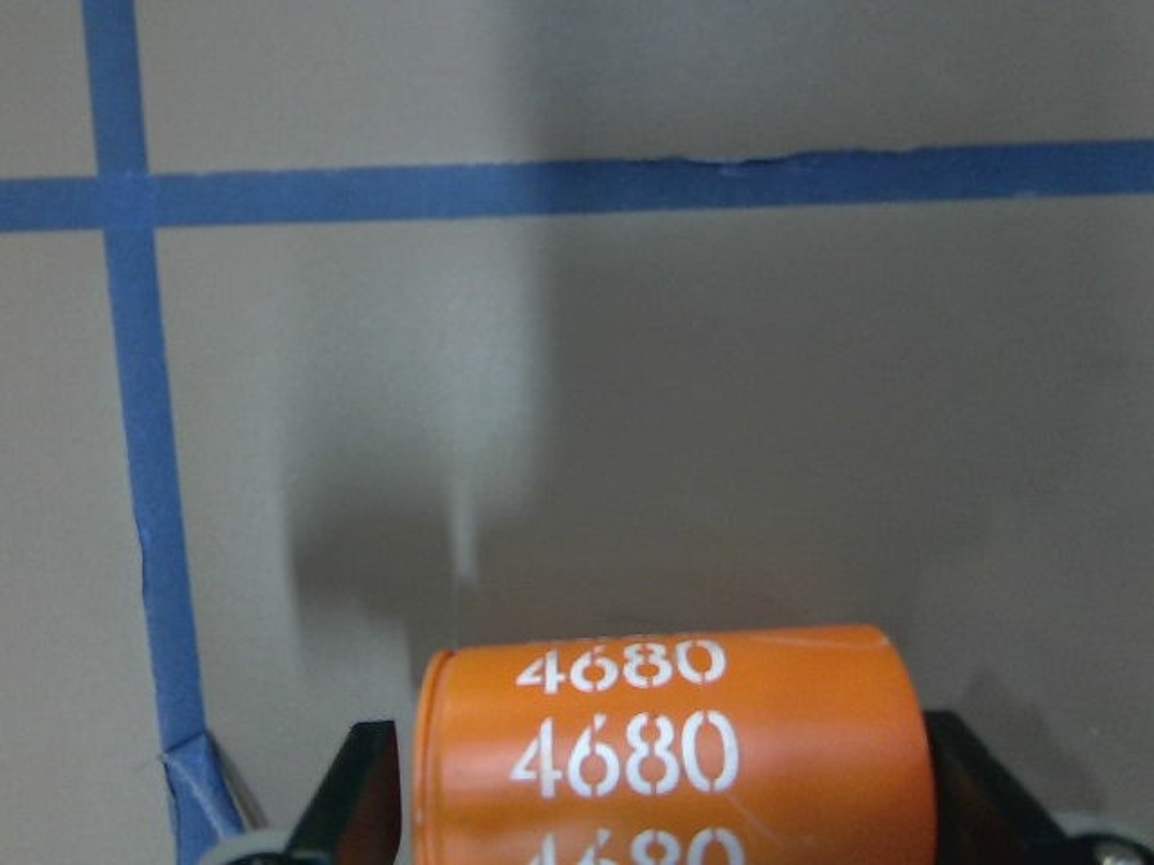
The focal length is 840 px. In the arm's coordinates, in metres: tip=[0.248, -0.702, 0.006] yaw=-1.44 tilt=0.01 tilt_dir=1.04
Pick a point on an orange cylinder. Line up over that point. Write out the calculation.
Orange cylinder: at (666, 759)
Going straight down, the gripper lands at: (646, 735)
Gap right in the picture: about 0.001 m
Gap up in the picture: about 0.013 m (measured in the arm's xy plane; from this camera angle, the point appears below the landing spot)
Picture right, in the arm's axes = (cos(yaw), sin(yaw)) = (cos(-1.44), sin(-1.44)) = (0.130, -0.991)
Picture up, in the arm's axes = (-sin(yaw), cos(yaw)) = (0.991, 0.130)
Move = gap right * picture right + gap up * picture up = 0.001 * (0.130, -0.991) + 0.013 * (0.991, 0.130) = (0.013, 0.001) m
Goal = tip + move = (0.248, -0.702) + (0.013, 0.001) = (0.261, -0.701) m
Distance to move = sqrt(0.013^2 + 0.001^2) = 0.013 m
Lined up before moving (within 0.02 m)? 0.013 < 0.02, so yes
